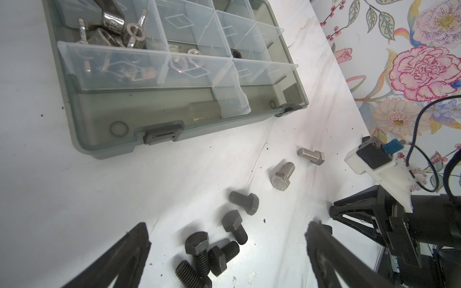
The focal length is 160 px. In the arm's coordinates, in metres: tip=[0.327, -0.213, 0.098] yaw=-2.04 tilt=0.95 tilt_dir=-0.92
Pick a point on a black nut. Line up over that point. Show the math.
Black nut: at (196, 245)
Spot straight below the gripper: (181, 221)
Error right in the image ≈ 0.009 m
Error up in the image ≈ -0.018 m
Image right, in the arm's axes = (cos(yaw), sin(yaw)) = (cos(-2.04), sin(-2.04)) = (-0.452, -0.892)
Image up, in the arm's axes = (-sin(yaw), cos(yaw)) = (0.892, -0.452)
Move = error right * image right + error up * image up = 0.009 * (-0.452, -0.892) + (-0.018) * (0.892, -0.452) = (-0.020, 0.000) m
Goal = tip + move = (0.327, -0.213) + (-0.020, 0.000) = (0.307, -0.213) m
Length of the move = sqrt((-0.020)^2 + 0.000^2) = 0.02000 m
Lined up before moving (within 0.02 m)? 0.02000 >= 0.02, so no
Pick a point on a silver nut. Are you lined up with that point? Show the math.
Silver nut: at (279, 180)
Spot straight below the gripper: (181, 221)
Error right in the image ≈ 0.133 m
Error up in the image ≈ 0.044 m
Image right, in the arm's axes = (cos(yaw), sin(yaw)) = (cos(-2.04), sin(-2.04)) = (-0.452, -0.892)
Image up, in the arm's axes = (-sin(yaw), cos(yaw)) = (0.892, -0.452)
Move = error right * image right + error up * image up = 0.133 * (-0.452, -0.892) + 0.044 * (0.892, -0.452) = (-0.021, -0.139) m
Goal = tip + move = (0.327, -0.213) + (-0.021, -0.139) = (0.306, -0.352) m
Length of the move = sqrt((-0.021)^2 + (-0.139)^2) = 0.141 m
Lined up (within 0.02 m)? 0.141 >= 0.02, so no
